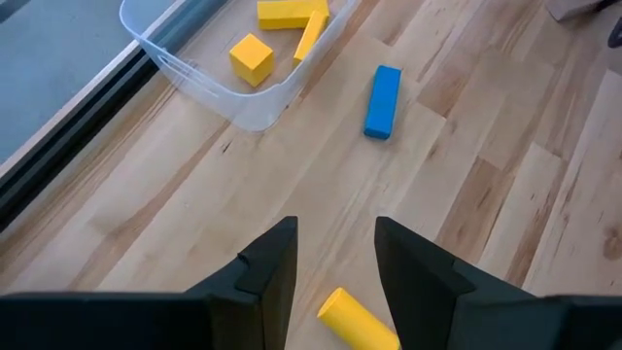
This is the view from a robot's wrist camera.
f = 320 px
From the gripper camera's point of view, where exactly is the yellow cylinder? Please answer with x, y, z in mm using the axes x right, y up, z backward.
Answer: (24, -105, -239)
